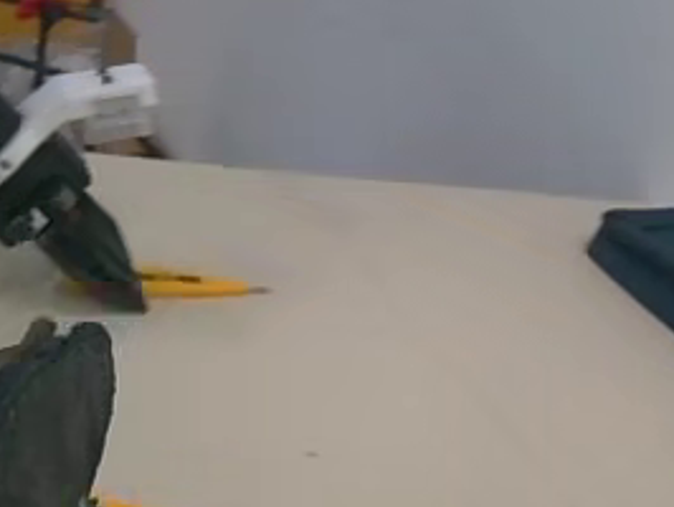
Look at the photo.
(1) Compare the surface at <74, 406> with the surface at <599, 269>: which one is closer to the camera?
Solution: The nearer one is the surface at <74, 406>.
(2) The surface at <46, 267> and the surface at <551, 500>: which one is nearer to the camera?
Solution: That's the surface at <551, 500>.
(3) Depth order question: does the surface at <487, 404> come after the surface at <581, 295> going away from the camera?
Solution: no
(4) Calculate the distance from the surface at <581, 295> to the surface at <551, 500>.
Solution: Around 28.3 cm.
(5) How far apart, point to point, are the surface at <487, 404> and the surface at <105, 226>?
Solution: Around 22.5 cm, point to point.
